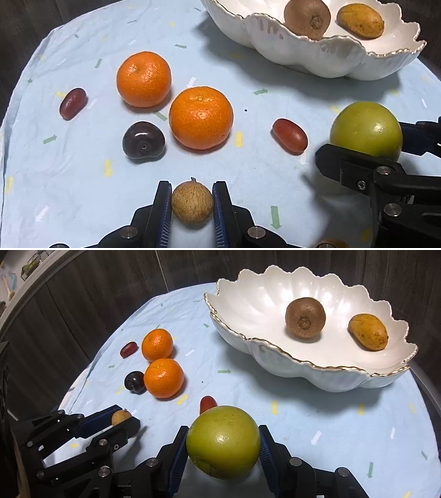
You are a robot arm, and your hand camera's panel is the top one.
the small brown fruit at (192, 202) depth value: 4 inches.
